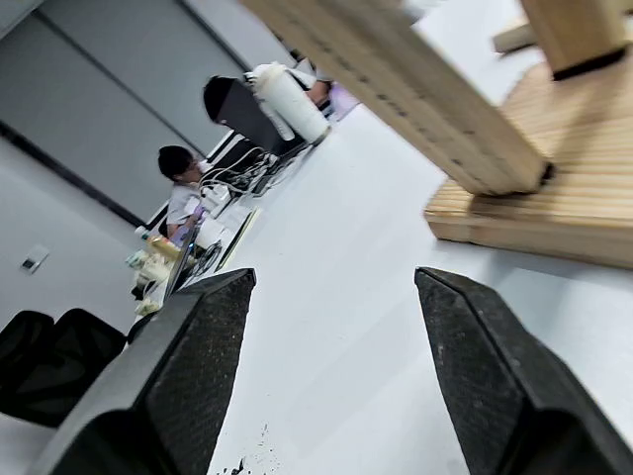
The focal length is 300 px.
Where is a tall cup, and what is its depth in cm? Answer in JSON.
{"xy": [275, 86], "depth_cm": 64.8}
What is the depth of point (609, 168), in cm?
12.5
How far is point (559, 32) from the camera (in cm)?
16.2
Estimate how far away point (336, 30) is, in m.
0.10
